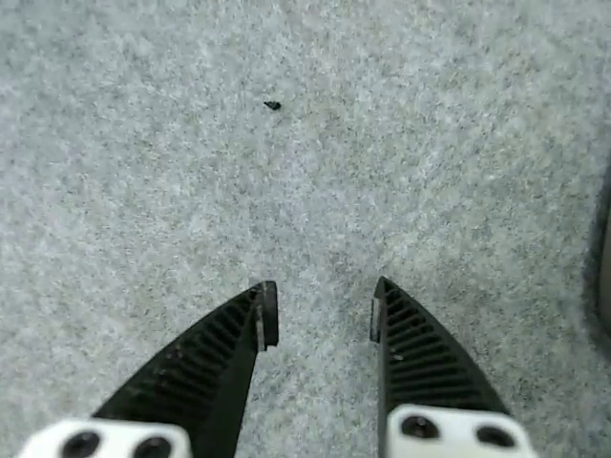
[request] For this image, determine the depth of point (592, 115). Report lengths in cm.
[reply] 15.7cm.
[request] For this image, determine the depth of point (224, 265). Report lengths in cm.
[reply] 17.2cm.
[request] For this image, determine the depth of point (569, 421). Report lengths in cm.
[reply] 16.2cm.
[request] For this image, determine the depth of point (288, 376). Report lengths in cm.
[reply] 17.1cm.
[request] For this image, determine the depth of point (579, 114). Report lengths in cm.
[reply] 15.8cm.
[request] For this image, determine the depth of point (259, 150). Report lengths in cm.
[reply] 16.9cm.
